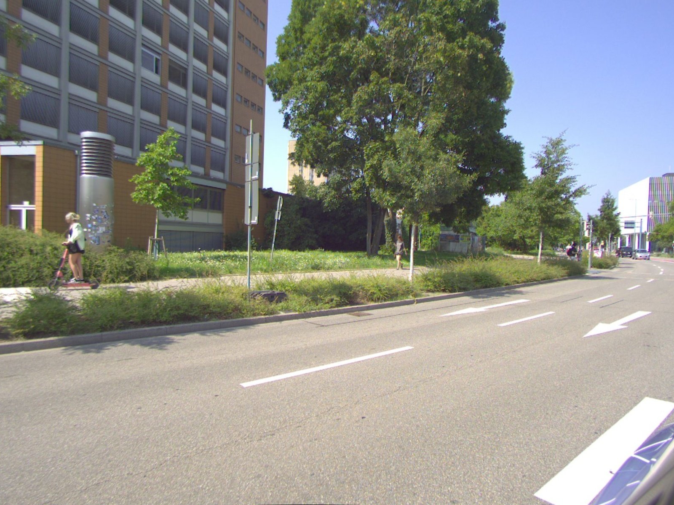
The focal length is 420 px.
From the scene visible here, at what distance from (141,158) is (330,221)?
2176cm

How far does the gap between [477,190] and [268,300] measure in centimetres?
2365

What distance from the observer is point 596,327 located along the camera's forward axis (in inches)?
331

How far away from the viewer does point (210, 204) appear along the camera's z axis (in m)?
26.9

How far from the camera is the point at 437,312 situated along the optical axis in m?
9.87

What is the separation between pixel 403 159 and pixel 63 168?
587 inches

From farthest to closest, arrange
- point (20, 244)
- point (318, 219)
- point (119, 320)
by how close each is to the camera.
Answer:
point (318, 219) → point (20, 244) → point (119, 320)

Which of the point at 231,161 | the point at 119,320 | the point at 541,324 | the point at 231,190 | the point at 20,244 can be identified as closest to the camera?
the point at 119,320

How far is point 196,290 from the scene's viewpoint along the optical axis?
888 centimetres

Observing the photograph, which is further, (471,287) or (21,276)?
(471,287)

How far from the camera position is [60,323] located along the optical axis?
6123 mm

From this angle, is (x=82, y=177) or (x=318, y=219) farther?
(x=318, y=219)

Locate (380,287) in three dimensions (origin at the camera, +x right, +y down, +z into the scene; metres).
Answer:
(1.15, 0.91, 11.36)

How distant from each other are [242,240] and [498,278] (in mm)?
17165

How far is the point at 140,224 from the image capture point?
21.6 metres

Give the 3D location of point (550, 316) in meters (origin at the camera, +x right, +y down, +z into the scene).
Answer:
(4.73, 1.37, 9.67)

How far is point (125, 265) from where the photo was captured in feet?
38.9

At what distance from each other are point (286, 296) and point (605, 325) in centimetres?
661

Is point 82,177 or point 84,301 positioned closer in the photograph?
point 84,301

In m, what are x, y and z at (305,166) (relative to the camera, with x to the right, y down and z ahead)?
(-2.41, -6.25, 31.49)

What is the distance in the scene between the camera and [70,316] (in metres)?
7.37

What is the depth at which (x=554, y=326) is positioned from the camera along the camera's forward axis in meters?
8.40

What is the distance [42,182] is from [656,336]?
2070 centimetres
